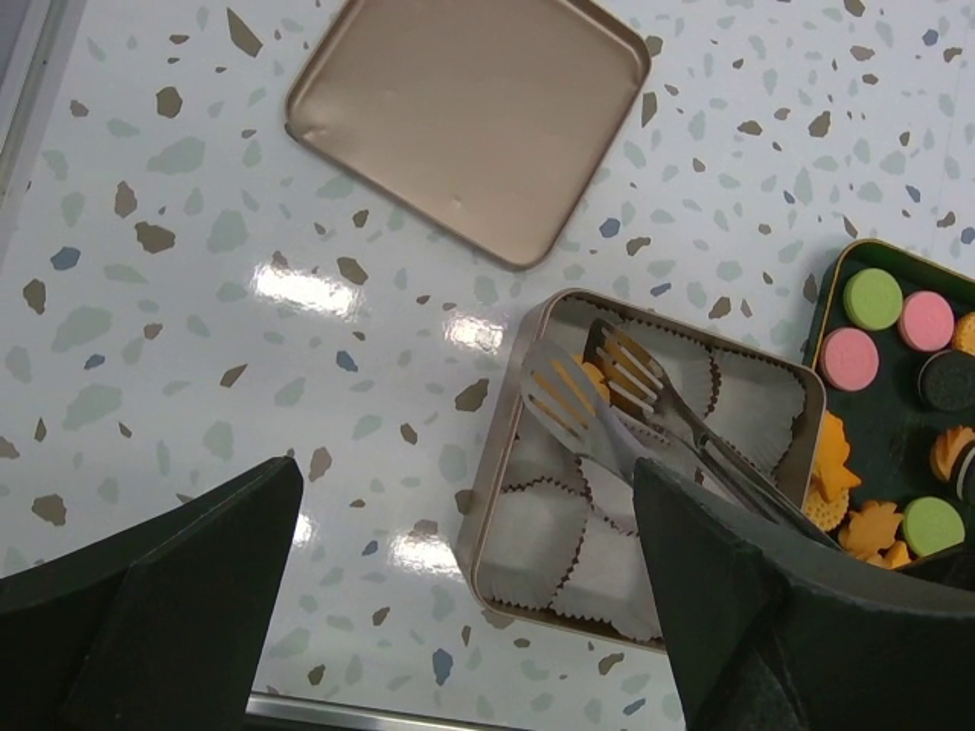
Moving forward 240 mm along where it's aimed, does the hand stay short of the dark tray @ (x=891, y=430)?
no
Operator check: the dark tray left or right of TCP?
right
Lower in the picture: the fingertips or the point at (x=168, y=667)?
the point at (x=168, y=667)
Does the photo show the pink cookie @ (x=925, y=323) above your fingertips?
yes
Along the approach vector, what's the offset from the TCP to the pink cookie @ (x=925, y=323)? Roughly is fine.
228 mm
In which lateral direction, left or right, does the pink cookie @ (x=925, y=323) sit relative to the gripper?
right
